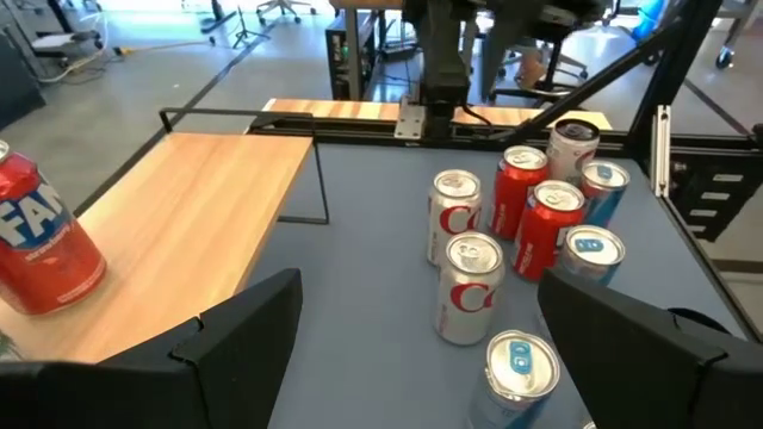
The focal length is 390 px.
1. Should you shift left or right to be lined up with the Fanta can seen at (43, 249)?
left
2. Along the approach direction, how far is the Fanta can seen at (43, 249) past the fingertips, in cm?
14.0 centimetres
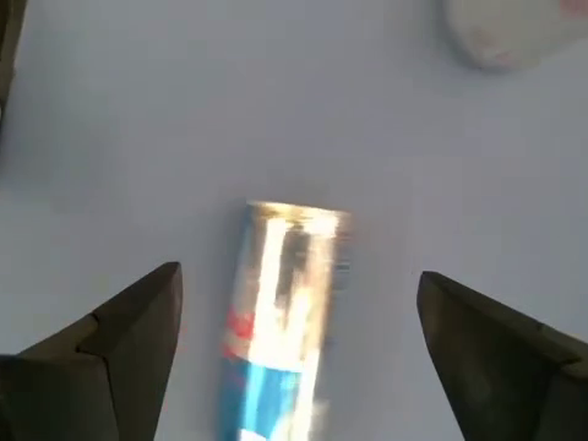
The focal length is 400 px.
3. Along the approach direction, how far is the blue can past the fingertips, in cm?
4.2 centimetres
